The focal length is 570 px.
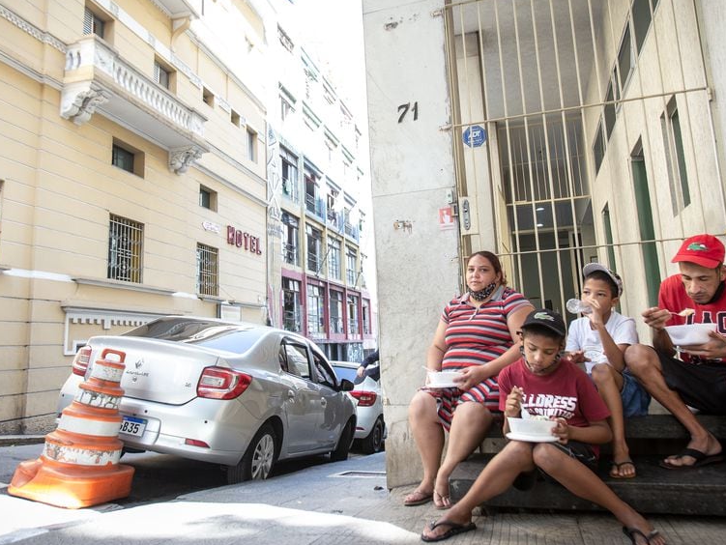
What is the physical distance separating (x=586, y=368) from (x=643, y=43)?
15.6 feet

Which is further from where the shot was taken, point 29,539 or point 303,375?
point 303,375

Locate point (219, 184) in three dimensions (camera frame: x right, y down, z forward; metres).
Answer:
(-4.52, -2.81, 17.87)

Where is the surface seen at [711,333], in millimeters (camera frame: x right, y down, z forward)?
(1880, 329, 3051)

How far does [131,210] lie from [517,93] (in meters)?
9.28

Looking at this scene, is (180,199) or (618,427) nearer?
(618,427)

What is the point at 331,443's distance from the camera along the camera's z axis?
6982 millimetres

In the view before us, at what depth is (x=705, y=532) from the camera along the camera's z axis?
8.86 feet

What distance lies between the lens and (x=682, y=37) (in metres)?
4.85

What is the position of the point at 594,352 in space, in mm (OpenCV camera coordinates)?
(1391, 477, 3412)

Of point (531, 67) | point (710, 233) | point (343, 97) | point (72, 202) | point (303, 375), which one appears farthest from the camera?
point (343, 97)

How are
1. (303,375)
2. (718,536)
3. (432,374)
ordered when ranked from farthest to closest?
(303,375), (432,374), (718,536)

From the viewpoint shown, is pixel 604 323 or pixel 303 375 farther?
pixel 303 375

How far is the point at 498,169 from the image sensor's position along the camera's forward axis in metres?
8.96

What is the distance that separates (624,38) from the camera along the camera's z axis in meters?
7.43

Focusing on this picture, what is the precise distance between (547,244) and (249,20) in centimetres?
1381

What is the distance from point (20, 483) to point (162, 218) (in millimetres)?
11343

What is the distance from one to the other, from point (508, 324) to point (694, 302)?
1102 millimetres

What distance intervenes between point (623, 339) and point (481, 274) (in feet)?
3.06

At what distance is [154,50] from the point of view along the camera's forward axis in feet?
49.3

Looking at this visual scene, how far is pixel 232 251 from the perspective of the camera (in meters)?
18.4

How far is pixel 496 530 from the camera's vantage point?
9.70 ft

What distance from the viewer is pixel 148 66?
14.8 metres
